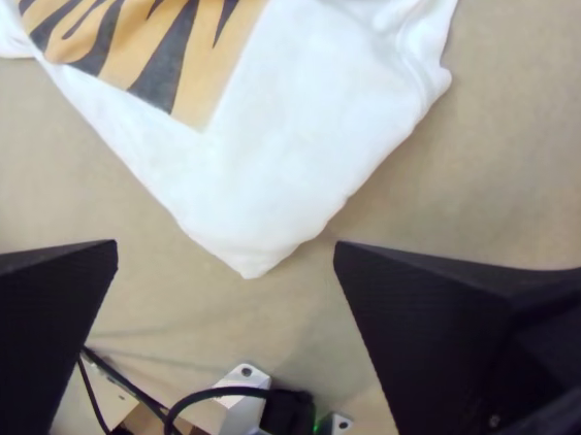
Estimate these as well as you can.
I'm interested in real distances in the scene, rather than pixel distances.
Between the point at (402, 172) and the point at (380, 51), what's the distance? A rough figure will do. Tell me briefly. roughly 73 millimeters
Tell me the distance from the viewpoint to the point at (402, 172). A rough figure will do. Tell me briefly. The point at (402, 172) sits about 201 millimeters away.
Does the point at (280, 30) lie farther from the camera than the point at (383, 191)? no
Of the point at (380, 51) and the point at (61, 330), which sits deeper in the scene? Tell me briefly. It's the point at (380, 51).
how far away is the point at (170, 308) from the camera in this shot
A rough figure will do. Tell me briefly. Its depth is about 246 millimeters.
